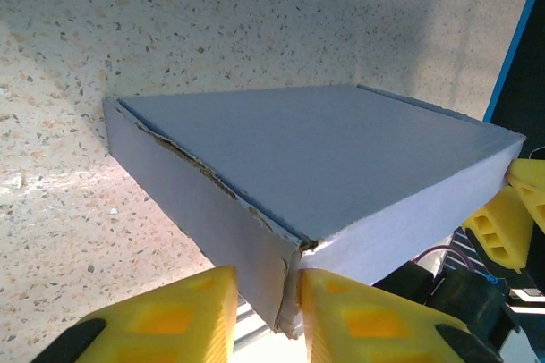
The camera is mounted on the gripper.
In the wrist view, the vertical jog that puts the tool tip in line with the box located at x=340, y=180 is 12 mm up.
The TCP must translate sideways to align with the box, by 24 mm to the right.
The approach depth from the fingertips to the box is about 35 mm.
